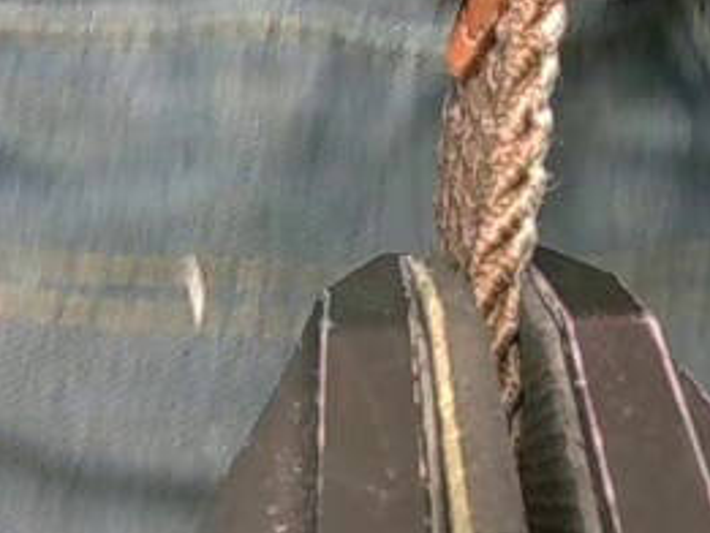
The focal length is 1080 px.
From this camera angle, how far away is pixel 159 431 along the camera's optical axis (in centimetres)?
12.7

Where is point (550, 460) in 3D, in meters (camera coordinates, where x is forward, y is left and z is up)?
(0.070, -0.013, -0.013)

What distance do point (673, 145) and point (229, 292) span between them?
57mm

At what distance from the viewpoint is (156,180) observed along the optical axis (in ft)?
0.45

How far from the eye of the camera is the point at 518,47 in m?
0.09

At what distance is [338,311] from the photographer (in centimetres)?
7.8

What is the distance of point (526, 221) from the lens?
0.08 meters

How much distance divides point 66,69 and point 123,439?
5.0 cm

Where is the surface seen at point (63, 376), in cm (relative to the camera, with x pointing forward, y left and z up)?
(12.9, 3.4, -1.3)

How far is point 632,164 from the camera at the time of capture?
13.0cm

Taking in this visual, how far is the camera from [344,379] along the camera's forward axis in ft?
0.23

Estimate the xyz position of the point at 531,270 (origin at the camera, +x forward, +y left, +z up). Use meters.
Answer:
(0.083, -0.014, 0.000)

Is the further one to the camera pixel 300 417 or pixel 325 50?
pixel 325 50

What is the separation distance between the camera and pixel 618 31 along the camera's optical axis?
136 mm

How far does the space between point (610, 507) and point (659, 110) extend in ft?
0.26

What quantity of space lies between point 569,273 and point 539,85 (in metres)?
0.01

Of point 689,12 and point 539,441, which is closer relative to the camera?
point 539,441

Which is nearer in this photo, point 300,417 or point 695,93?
point 300,417

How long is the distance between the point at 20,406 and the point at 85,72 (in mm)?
45

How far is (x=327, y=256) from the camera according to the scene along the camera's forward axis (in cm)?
13.2

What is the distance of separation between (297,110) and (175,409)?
41 mm
